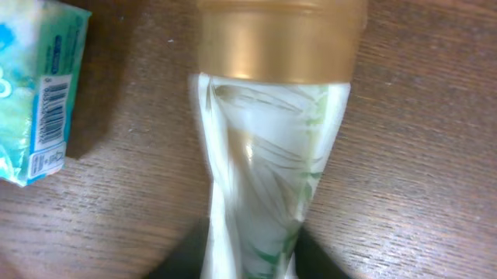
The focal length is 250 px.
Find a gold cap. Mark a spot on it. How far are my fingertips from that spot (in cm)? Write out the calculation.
Where the fingertips would meet: pixel (245, 231), depth ≈ 9.5 cm
Gold cap: pixel (275, 41), depth ≈ 9.8 cm
Forward = object depth - fingertip depth = 9.8 - 9.5 = 0.3 cm
Right of the fingertips ≈ 1.1 cm
Down from the fingertips ≈ -7.3 cm
Distance = √(forward² + right² + down²) = √(0.3² + 1.1² + (-7.3)²) = 7.4 cm
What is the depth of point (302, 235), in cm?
7.6
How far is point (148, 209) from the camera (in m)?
0.13
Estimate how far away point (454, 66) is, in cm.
10.3
